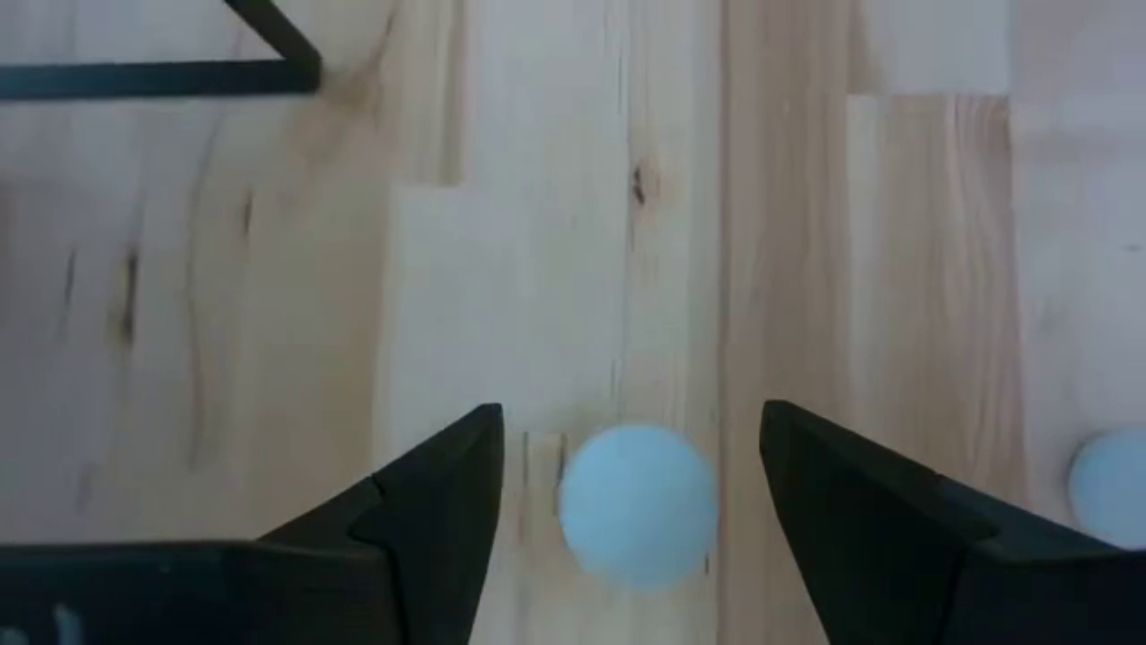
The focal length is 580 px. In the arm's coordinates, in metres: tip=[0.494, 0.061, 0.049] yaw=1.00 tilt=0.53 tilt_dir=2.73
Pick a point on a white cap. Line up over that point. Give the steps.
White cap: at (640, 502)
Where the gripper would land: (632, 430)
Offset right in the picture ≈ 0.002 m
Offset up in the picture ≈ -0.012 m
Picture right, in the arm's axes = (cos(yaw), sin(yaw)) = (cos(1.00), sin(1.00)) = (0.540, 0.841)
Picture up, in the arm's axes = (-sin(yaw), cos(yaw)) = (-0.841, 0.540)
Move = offset right × picture right + offset up × picture up = 0.002 × (0.540, 0.841) + (-0.012) × (-0.841, 0.540) = (0.011, -0.005) m
Target = tip + move = (0.494, 0.061) + (0.011, -0.005) = (0.505, 0.056) m
Distance to move = √(0.011² + (-0.005)²) = 0.012 m
Lined up already (within 0.02 m)? 0.012 < 0.02, so yes
